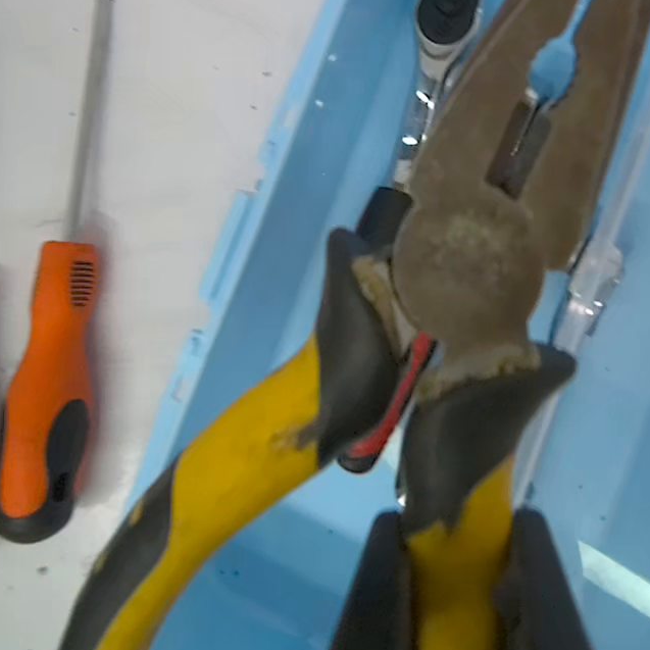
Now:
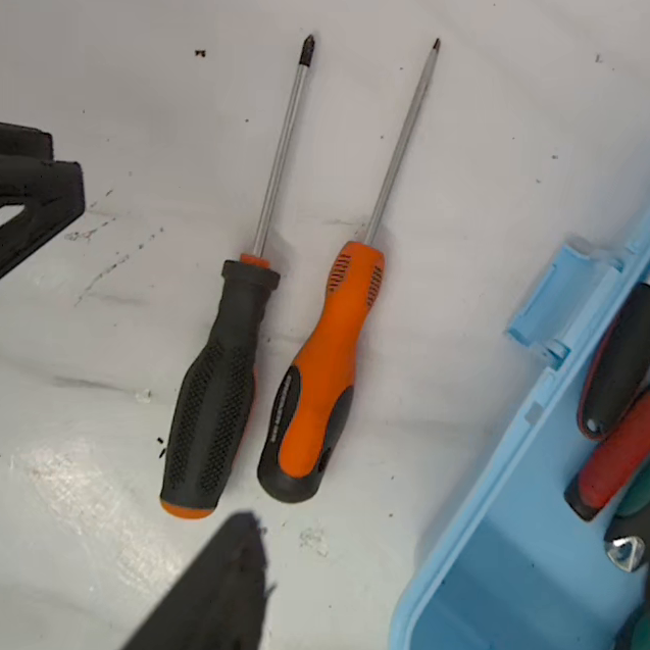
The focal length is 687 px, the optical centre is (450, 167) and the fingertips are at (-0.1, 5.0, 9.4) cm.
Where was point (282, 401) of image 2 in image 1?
out of view
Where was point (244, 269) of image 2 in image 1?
out of view
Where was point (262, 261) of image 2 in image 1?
out of view
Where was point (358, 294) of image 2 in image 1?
[62, 298]
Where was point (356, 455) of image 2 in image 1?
[120, 468]
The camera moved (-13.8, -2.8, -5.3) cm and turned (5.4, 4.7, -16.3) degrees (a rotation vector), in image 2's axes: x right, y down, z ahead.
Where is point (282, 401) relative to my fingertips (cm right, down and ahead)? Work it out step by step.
Match in image 1: out of view, so can't triangulate
Estimated depth ~ 27.8 cm
Right of the camera ~ -6.8 cm
Down from the camera ~ 8.9 cm
Offset = (right, down, depth) - fingertips = (-6.8, 8.9, 27.8) - (-0.1, 5.0, 9.4) = (-6.7, 3.9, 18.4) cm
Between the fingers? no
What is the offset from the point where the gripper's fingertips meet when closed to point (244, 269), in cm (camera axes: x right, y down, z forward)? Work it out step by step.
Match in image 1: out of view, so can't triangulate
Estimated depth ~ 29.0 cm
Right of the camera ~ -8.7 cm
Down from the camera ~ 4.1 cm
Offset = (right, down, depth) - fingertips = (-8.7, 4.1, 29.0) - (-0.1, 5.0, 9.4) = (-8.6, -0.9, 19.6) cm
Between the fingers? no
